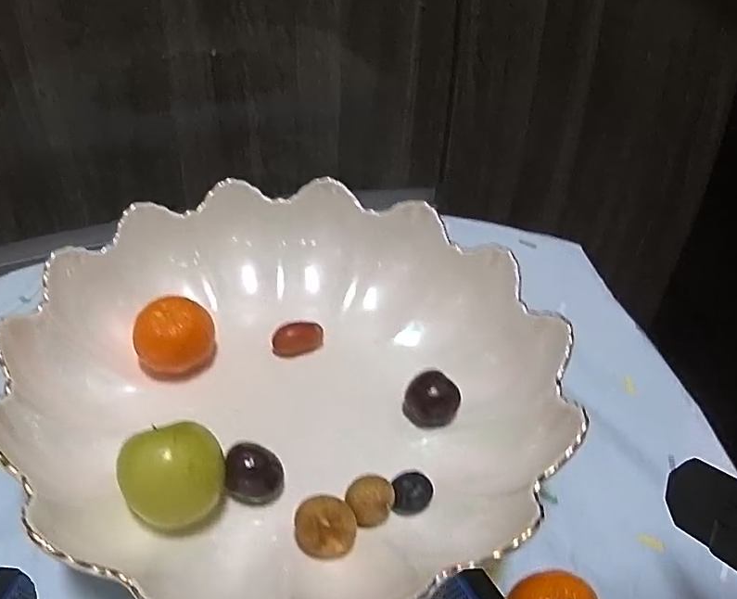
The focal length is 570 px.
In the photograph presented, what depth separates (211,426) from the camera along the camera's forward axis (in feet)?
0.933

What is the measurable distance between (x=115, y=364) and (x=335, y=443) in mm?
130

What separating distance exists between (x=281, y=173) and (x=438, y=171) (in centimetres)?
17.3

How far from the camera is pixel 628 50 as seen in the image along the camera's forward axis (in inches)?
22.69

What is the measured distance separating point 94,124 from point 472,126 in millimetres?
377

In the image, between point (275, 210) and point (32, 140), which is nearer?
point (275, 210)

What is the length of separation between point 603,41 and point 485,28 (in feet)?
0.507

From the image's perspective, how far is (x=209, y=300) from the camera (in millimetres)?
342

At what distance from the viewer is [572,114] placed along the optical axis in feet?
2.018

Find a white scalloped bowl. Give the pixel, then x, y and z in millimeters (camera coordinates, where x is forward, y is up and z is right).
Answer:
[478, 346], at (319, -24, 63)

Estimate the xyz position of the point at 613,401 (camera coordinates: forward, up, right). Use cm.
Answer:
(33.2, -5.5, 15.6)

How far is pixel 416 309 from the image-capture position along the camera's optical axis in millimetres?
347

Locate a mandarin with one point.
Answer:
(172,334)

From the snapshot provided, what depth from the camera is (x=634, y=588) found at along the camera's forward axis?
237 mm

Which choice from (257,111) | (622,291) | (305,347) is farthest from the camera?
(622,291)

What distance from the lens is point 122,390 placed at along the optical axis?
0.289 metres

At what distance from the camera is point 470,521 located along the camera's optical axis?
0.760ft

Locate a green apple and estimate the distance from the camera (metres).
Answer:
(170, 475), 0.213 metres

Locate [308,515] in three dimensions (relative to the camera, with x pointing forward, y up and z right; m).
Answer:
(0.224, -0.089, -0.024)

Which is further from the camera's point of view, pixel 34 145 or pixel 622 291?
pixel 622 291
